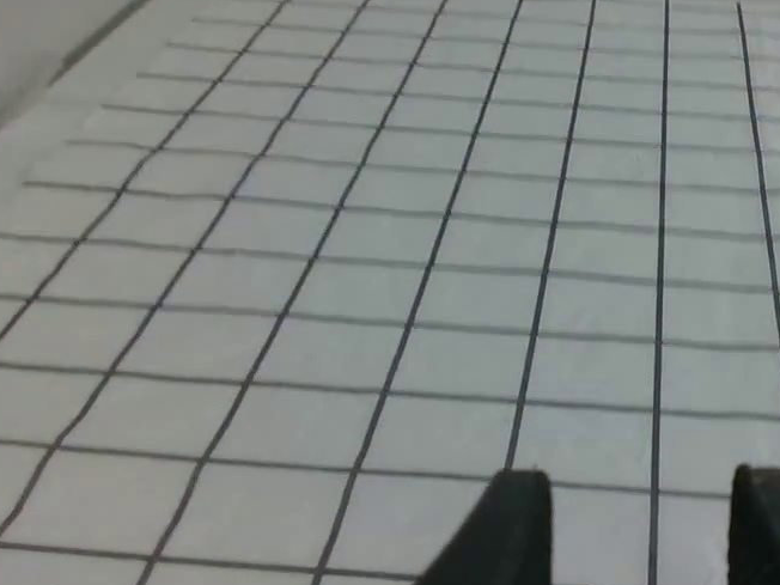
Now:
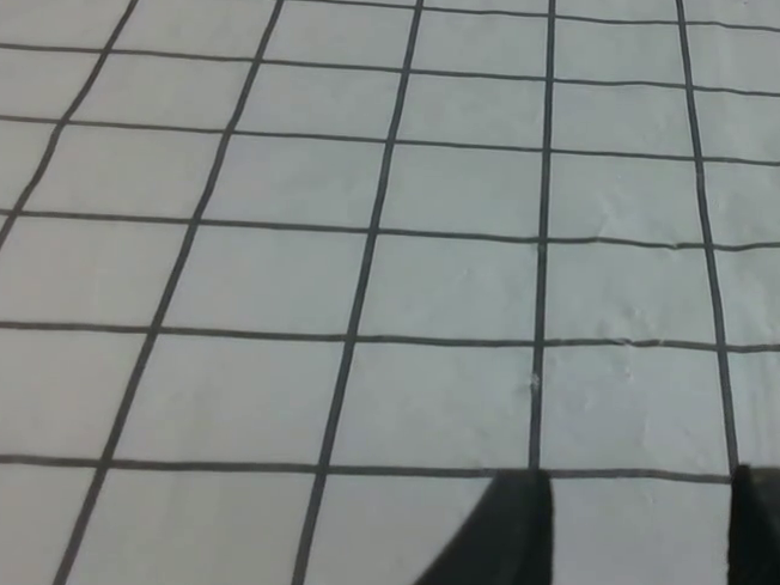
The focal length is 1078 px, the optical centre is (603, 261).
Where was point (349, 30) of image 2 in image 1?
[470, 359]
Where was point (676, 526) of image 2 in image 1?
out of view
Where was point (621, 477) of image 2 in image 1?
out of view
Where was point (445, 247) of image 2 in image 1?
out of view
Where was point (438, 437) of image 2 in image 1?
out of view
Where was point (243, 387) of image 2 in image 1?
out of view
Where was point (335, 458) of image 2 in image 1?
out of view
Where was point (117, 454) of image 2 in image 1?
out of view
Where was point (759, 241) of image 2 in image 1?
out of view
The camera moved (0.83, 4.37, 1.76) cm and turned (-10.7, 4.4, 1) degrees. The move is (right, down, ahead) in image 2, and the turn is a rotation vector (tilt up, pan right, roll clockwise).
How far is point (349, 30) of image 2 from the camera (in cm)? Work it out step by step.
In image 1: (470, 359)
Lens distortion: small
Without the rotation = (470, 359) rotated by (10.7, -4.4, -1) degrees = (385, 160)
Parallax in y = 160 - 30 = 130 px
Pixels from centre = 160 - 261 = -101 px
Depth = (focal length * move down - pixels from centre * move ahead) / parallax = (1078 * 4.37 - (-101) * 1.76) / 130 = (4710.86 - (-177.76)) / 130 = 4888.62 / 130 = 37.6 cm
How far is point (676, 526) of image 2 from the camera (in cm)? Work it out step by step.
In image 1: out of view, so can't triangulate
Estimated depth ≈ 24.3 cm
